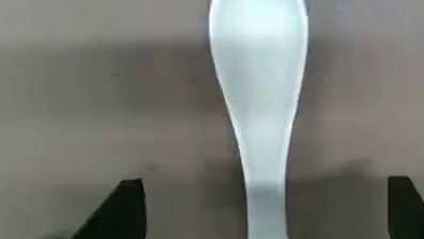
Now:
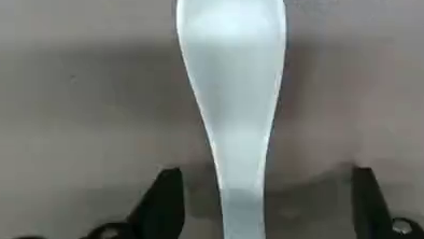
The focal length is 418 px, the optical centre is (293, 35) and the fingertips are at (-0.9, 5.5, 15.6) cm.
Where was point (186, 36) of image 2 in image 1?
[216, 40]
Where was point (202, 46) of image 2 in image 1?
[231, 50]
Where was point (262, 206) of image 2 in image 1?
[285, 195]
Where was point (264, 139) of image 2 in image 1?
[287, 133]
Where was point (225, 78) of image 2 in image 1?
[251, 77]
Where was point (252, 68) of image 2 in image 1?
[276, 69]
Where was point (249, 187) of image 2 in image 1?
[272, 178]
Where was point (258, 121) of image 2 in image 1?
[281, 116]
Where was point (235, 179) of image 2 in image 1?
[259, 171]
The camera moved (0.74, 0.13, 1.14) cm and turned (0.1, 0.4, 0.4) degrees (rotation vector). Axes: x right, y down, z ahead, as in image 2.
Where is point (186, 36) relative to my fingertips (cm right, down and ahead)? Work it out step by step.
In image 1: (216, 40)
Lens distortion: small
Corrected for the turn = (216, 40) rotated by (-0.1, -0.4, -0.4) degrees = (213, 41)
Disparity in x = 213 - 186 = 27 px
Pixels from centre = 213 - 293 = -80 px
Depth = (focal length · move right - pixels from centre · move ahead) / disparity = (418 · 0.74 - (-80) · 1.14) / 27 = (309.32 - (-91.2)) / 27 = 400.52 / 27 = 14.8 cm
Right of the camera = (x - centre x) · depth / focal length = (186 - 293) · 14.8 / 418 = -3.8 cm
Down from the camera = (y - centre y) · depth / focal length = (36 - 35) · 14.8 / 418 = 0.0 cm
From the fingertips = (right, down, depth) - fingertips = (-3.8, 0.0, 14.8) - (-0.9, 5.5, 15.6) = (-2.9, -5.5, -0.8) cm
Between the fingers? no
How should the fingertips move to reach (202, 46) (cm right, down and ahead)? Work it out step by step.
In image 1: (231, 50)
Lens distortion: small
Corrected for the turn = (231, 50) rotated by (-0.1, -0.4, -0.4) degrees = (228, 51)
Disparity in x = 228 - 202 = 26 px
Pixels from centre = 228 - 293 = -65 px
Depth = (focal length · move right - pixels from centre · move ahead) / disparity = (418 · 0.74 - (-65) · 1.14) / 26 = (309.32 - (-74.1)) / 26 = 383.42 / 26 = 14.7 cm
Right of the camera = (x - centre x) · depth / focal length = (202 - 293) · 14.7 / 418 = -3.2 cm
Down from the camera = (y - centre y) · depth / focal length = (46 - 35) · 14.7 / 418 = 0.4 cm
From the fingertips = (right, down, depth) - fingertips = (-3.2, 0.4, 14.7) - (-0.9, 5.5, 15.6) = (-2.3, -5.1, -0.9) cm
Between the fingers? no
